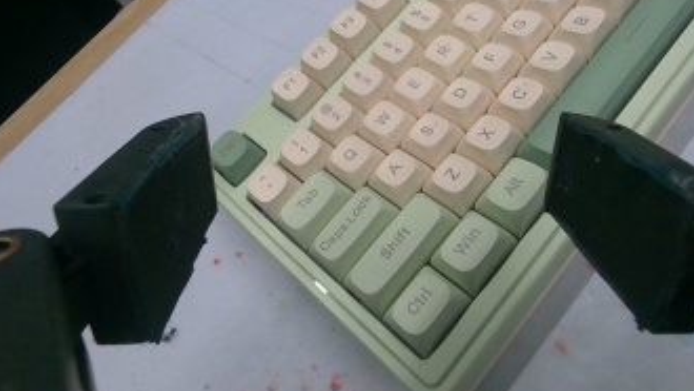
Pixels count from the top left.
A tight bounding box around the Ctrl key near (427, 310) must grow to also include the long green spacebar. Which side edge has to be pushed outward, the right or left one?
right
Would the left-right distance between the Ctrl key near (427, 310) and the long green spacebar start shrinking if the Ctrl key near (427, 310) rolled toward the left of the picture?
no
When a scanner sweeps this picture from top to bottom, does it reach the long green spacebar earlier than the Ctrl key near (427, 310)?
yes
